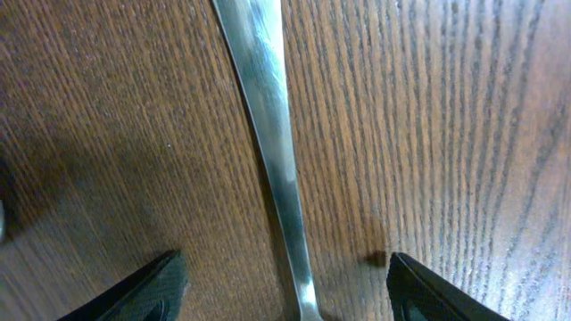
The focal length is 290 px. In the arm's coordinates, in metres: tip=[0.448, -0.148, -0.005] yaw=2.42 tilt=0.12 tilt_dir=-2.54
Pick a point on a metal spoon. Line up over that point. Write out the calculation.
Metal spoon: at (251, 17)
Where the gripper would land: (282, 260)
Gap right in the picture ≈ -0.009 m
Gap up in the picture ≈ 0.075 m
Picture right, in the arm's axes = (cos(yaw), sin(yaw)) = (cos(2.42), sin(2.42)) = (-0.751, 0.661)
Picture up, in the arm's axes = (-sin(yaw), cos(yaw)) = (-0.661, -0.751)
Move = gap right × picture right + gap up × picture up = -0.009 × (-0.751, 0.661) + 0.075 × (-0.661, -0.751) = (-0.043, -0.062) m
New position = tip + move = (0.448, -0.148) + (-0.043, -0.062) = (0.405, -0.210) m
Distance to move = √((-0.043)² + (-0.062)²) = 0.075 m
Lined up already (within 0.02 m)? 0.075 ≥ 0.02, so no
